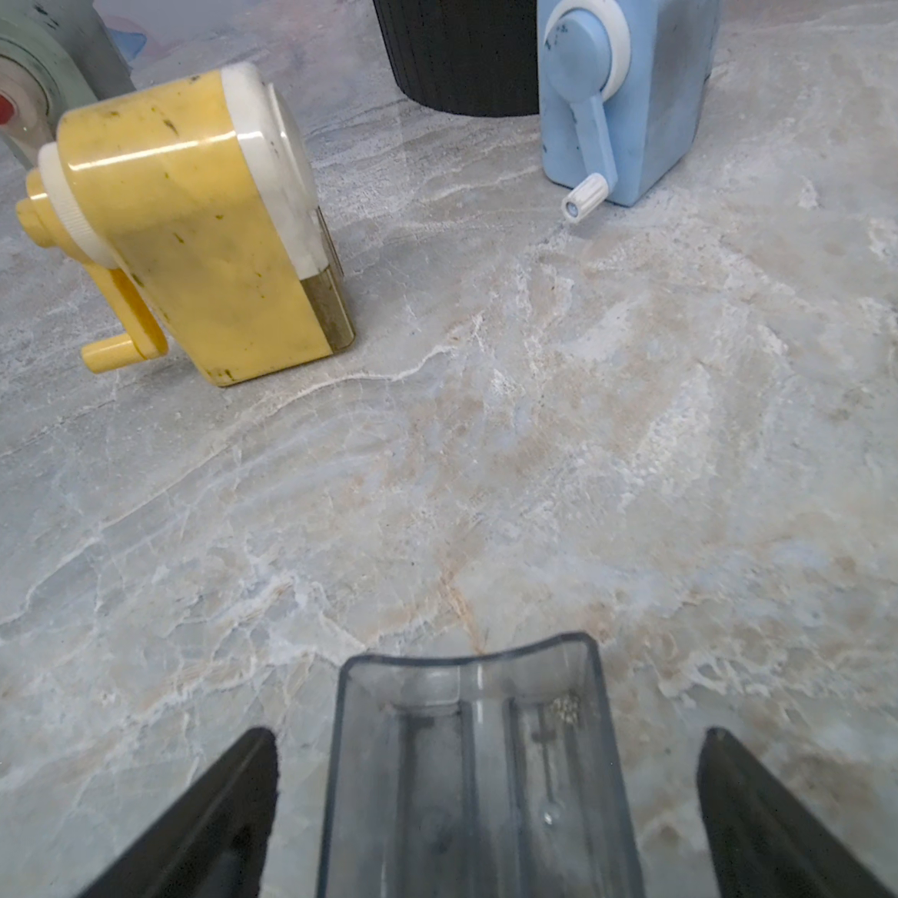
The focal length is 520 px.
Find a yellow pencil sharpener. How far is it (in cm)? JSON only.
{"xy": [171, 190], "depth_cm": 15.1}
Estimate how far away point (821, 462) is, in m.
0.159
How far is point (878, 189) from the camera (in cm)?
23.1
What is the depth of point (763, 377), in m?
0.180
